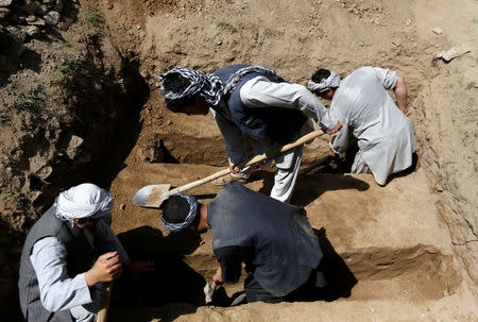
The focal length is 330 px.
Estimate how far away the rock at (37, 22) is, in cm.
408.2
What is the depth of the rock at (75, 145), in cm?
370.9
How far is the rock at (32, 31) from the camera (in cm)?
398.0
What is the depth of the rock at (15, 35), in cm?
384.8
